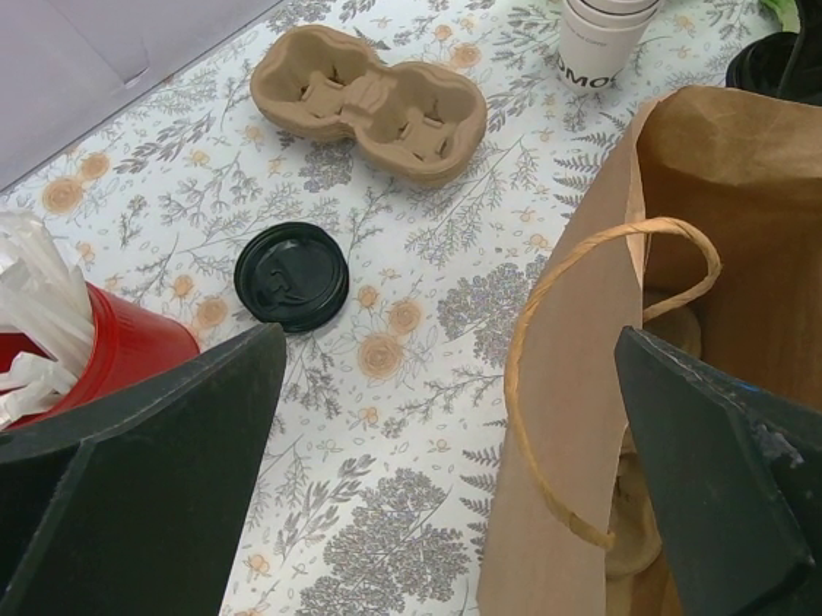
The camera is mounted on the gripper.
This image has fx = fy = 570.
### The bag @ column 809, row 199, left or right of the fingertips, and how much?
Right by 168 mm.

### Depth reading at the black lid @ column 289, row 273?
492 mm.

### How far do I need to slide sideways to line up with the black lid @ column 289, row 273?
Left by 143 mm.

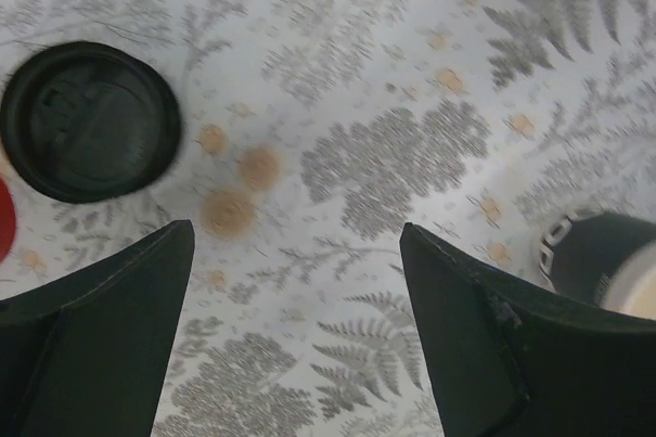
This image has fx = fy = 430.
### The black lid @ column 90, row 119, left or right of the fingertips, and how much?
Left by 126 mm.

### Depth reading at the black lid @ column 90, row 119?
256 mm.

